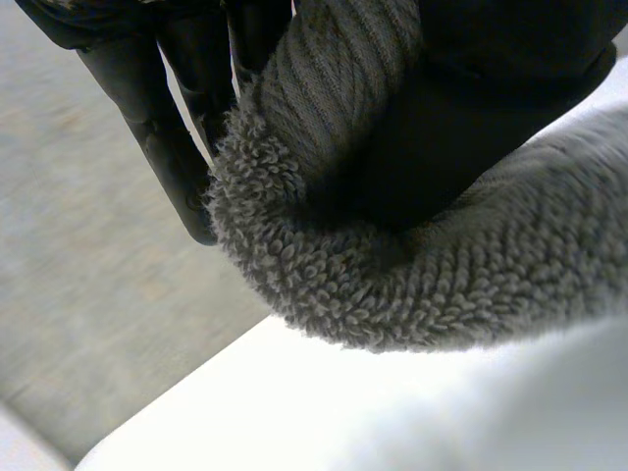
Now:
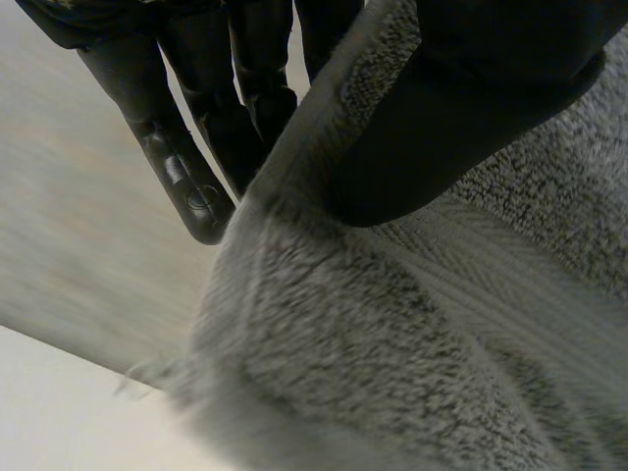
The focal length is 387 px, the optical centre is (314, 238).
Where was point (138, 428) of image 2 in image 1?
out of view
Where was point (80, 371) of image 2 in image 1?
out of view
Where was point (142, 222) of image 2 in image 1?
[48, 214]
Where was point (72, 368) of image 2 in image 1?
out of view
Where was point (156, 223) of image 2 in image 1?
[62, 220]
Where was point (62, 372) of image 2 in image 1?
out of view
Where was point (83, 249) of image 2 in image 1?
out of view
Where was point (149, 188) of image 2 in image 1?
[71, 186]
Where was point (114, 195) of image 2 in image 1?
[31, 178]
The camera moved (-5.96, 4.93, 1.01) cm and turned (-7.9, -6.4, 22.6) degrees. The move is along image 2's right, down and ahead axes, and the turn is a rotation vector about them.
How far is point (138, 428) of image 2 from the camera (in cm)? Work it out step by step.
Same point in image 1: out of view, so can't triangulate
Estimated depth ≈ 50.5 cm
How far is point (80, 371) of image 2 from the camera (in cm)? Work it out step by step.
Same point in image 1: out of view, so can't triangulate
Estimated depth ≈ 54.4 cm
